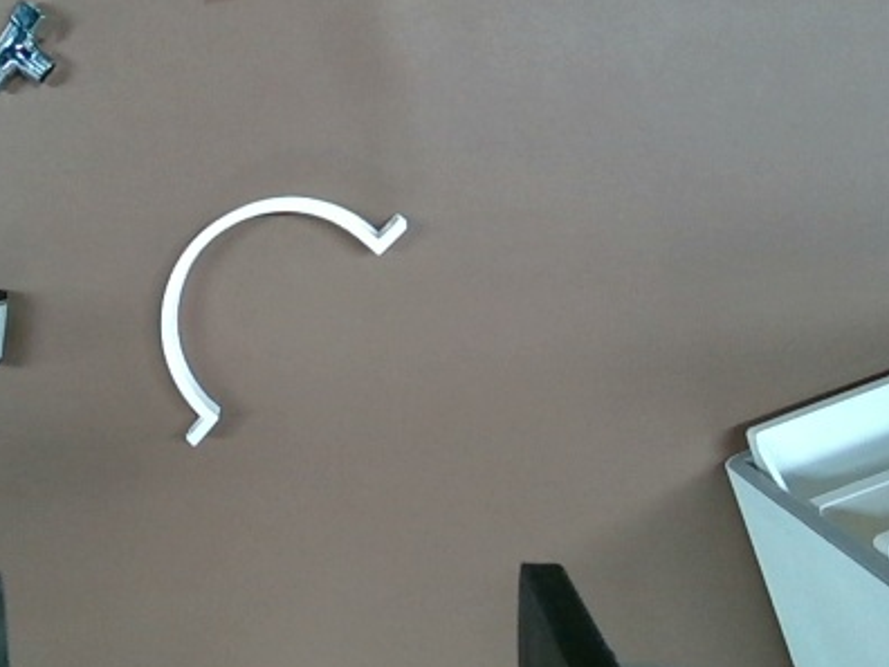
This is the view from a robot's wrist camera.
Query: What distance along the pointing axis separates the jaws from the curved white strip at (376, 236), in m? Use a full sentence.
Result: Along the gripper's pointing direction, the curved white strip at (376, 236) lies ahead of the fingertips by 0.392 metres.
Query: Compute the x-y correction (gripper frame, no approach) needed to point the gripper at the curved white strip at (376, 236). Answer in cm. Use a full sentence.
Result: It's 4.4 centimetres to the right and 4.1 centimetres up in the gripper's frame.
